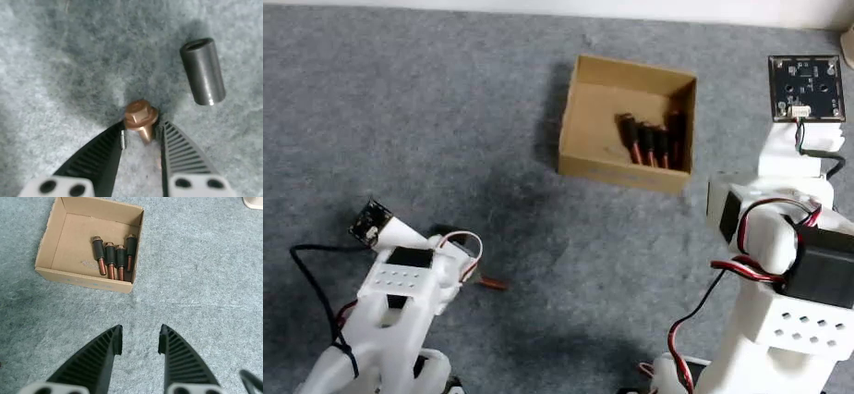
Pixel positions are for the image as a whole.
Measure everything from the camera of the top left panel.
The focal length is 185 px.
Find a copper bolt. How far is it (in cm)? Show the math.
Pixel: (140, 115)
Opposite edges: (124, 115), (154, 123)
Span in pixels = sqrt((154 - 124)^2 + (123 - 115)^2) = 31 px
Physical span: about 1.8 cm
Distance from the camera = focal length * physical span / span in pixels = 185 * 1.8 / 31 = 10.7 cm
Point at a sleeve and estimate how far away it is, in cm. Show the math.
Pixel: (202, 71)
Opposite edges: (195, 40), (211, 105)
Span in pixels = sqrt((211 - 195)^2 + (105 - 40)^2) = 67 px
Physical span: about 4.0 cm
Distance from the camera = focal length * physical span / span in pixels = 185 * 4.0 / 67 = 11.0 cm
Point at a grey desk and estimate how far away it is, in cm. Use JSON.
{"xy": [49, 81], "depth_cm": 10.0}
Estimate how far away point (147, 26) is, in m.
0.097
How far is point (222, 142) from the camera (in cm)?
13.1
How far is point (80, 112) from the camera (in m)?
0.109
